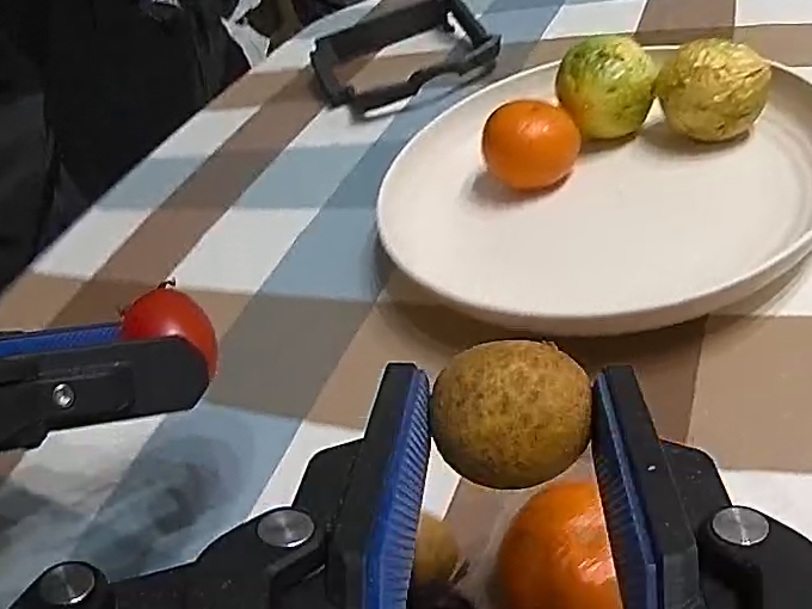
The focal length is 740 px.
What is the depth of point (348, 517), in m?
0.084
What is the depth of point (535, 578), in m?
0.169
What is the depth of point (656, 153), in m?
0.380
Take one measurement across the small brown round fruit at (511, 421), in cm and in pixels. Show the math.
Actual size ≈ 2.6 cm
Opposite edges: (511, 340), (511, 491)
Apparent size = 491 - 340 = 151 px
